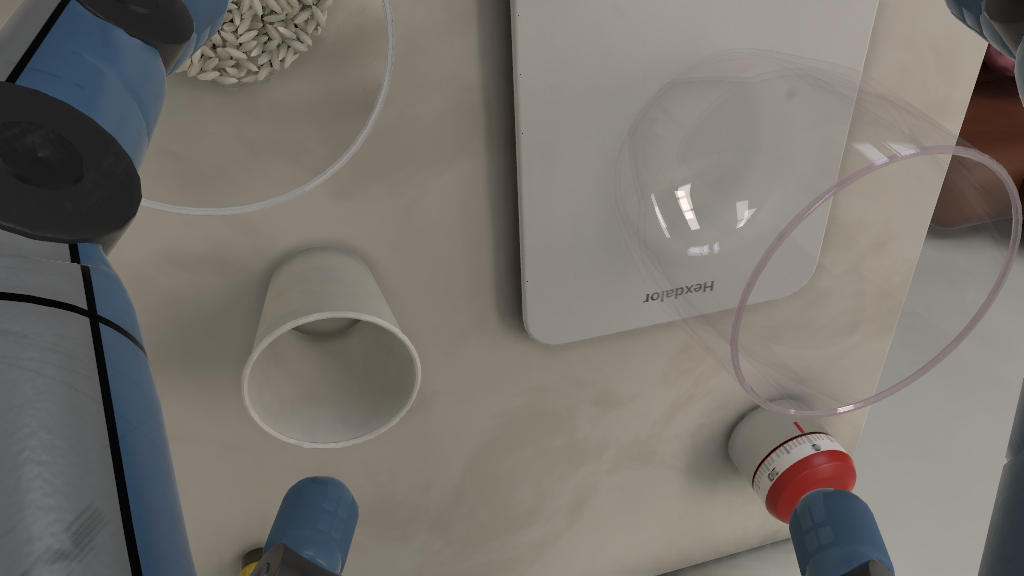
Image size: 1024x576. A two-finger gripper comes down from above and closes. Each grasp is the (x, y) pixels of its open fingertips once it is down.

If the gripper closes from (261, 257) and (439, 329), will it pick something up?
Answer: Yes

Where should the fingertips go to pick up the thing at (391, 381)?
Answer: [[219, 353], [430, 326]]

